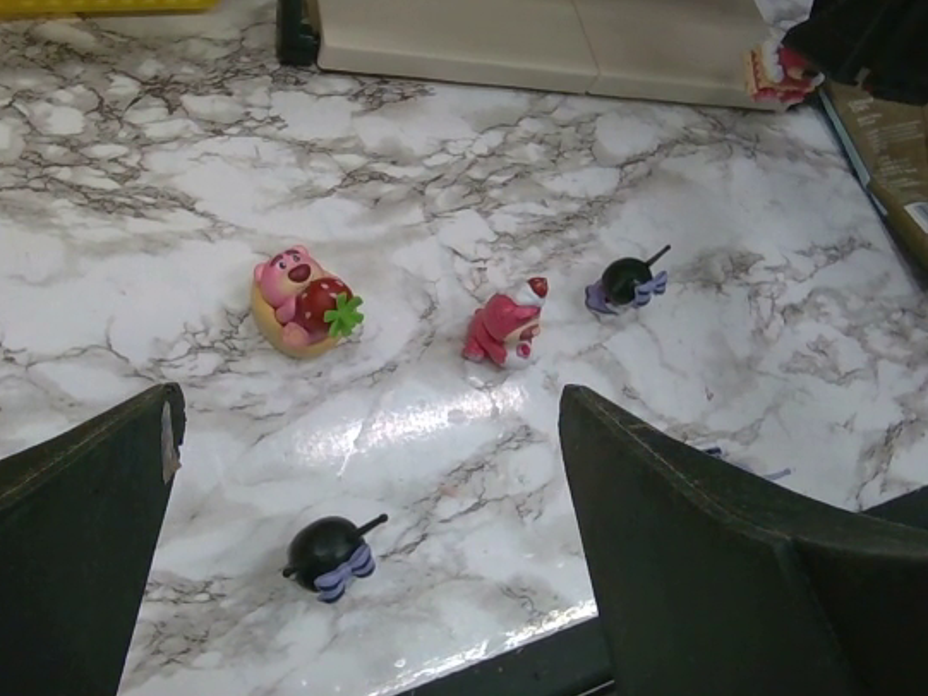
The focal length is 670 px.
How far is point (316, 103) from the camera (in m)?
0.470
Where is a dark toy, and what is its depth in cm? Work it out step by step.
Position in the image: (626, 283)
Opposite edges: (585, 296), (665, 272)
Size in pixels = √((665 - 585)² + (296 - 272)²) = 84 px
Real size ≈ 5.7 cm
Distance = focal length × real size / size in pixels = 670 × 5.7 / 84 = 45.5 cm
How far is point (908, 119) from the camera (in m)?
0.653
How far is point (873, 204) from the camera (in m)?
0.638
